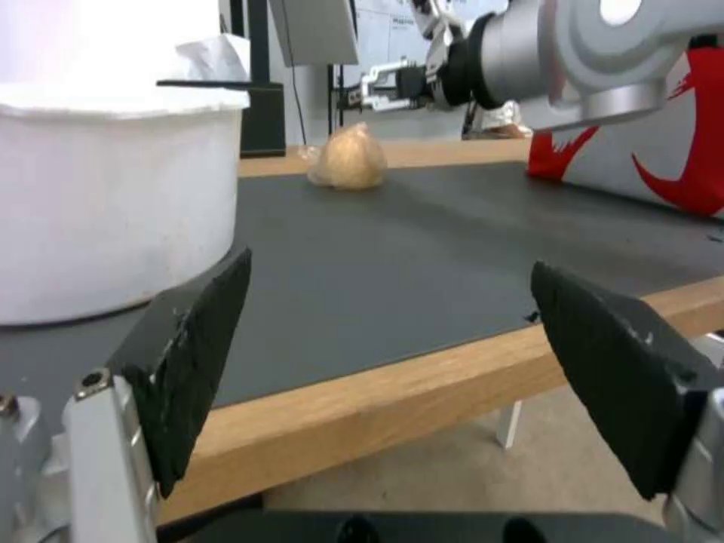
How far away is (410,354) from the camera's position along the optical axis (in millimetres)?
207

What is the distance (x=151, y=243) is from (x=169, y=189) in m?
0.028

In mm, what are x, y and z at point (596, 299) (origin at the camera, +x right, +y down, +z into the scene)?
(63, 5, 96)

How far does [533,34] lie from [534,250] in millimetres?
138

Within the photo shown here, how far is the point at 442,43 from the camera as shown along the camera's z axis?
1.317 ft

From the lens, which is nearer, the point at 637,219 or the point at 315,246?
the point at 315,246

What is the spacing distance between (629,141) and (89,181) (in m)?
0.538

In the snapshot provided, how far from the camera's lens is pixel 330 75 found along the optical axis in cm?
254.0

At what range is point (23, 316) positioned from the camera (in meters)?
0.216

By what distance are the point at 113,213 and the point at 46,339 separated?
0.227 ft

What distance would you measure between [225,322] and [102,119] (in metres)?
0.135

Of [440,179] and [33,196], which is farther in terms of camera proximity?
[440,179]

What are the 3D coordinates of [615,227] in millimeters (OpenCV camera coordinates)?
(271, -37, 385)

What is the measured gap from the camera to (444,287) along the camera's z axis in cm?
27.0

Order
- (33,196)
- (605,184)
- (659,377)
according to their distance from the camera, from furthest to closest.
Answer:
(605,184) > (33,196) > (659,377)

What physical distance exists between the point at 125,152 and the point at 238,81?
0.485m

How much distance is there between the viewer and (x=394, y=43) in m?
2.919

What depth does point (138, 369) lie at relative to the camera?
7.6cm

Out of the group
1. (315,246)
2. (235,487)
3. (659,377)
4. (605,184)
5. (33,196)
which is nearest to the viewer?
(659,377)

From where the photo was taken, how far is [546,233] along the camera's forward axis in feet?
1.207

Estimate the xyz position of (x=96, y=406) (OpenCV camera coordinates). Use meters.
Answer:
(-0.050, 0.019, 0.069)

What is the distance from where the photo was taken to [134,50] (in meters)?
0.654

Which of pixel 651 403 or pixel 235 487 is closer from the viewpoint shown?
pixel 651 403
